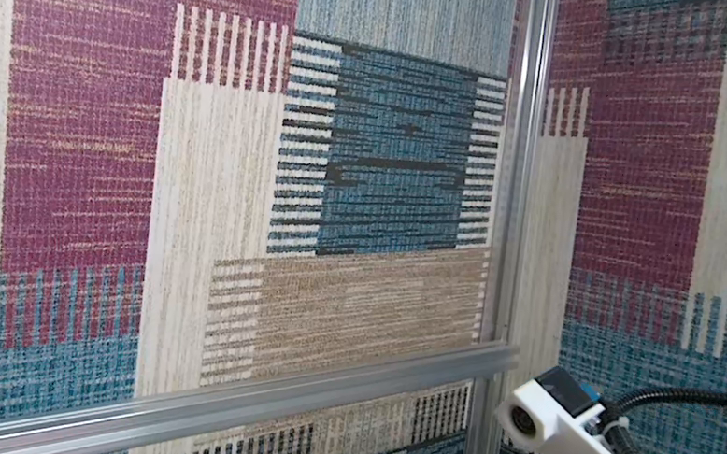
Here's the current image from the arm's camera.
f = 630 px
[request] Tell which is farther away: point 651,103 or point 161,305.
[reply] point 651,103
[request] What's the camera's distance to point 634,103? A rough figure will do.
[reply] 858 mm
[request] Tell me how far it is between point 634,103 and point 651,103. A rough figure will do.
[reply] 20 mm
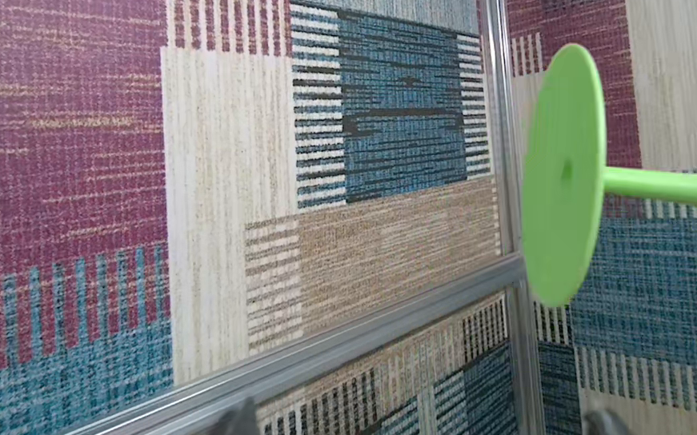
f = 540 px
[request] Tell which is farther away: point 374,19 or point 93,277.
[reply] point 374,19
[request] What's the camera's distance to point 489,214? A rough figure will do.
[reply] 855 mm
[request] Tell me how far it is between point 489,214 and point 686,406. A rough figure will do.
[reply] 371 mm
